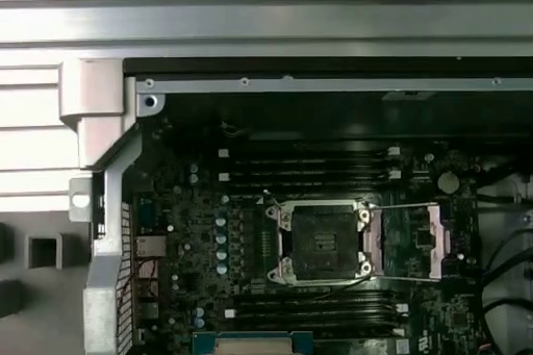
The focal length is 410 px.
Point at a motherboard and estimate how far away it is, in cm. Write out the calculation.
Pixel: (341, 243)
Edges: (137, 270), (478, 292)
Span in pixels = sqrt((478 - 137)^2 + (292 - 270)^2) = 342 px
True span ≈ 30.6 cm
Depth = focal length * true span / span in pixels = 410 * 30.6 / 342 = 36.7 cm
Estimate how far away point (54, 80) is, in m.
0.383
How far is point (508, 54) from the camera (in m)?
0.399
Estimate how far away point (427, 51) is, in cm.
39.6
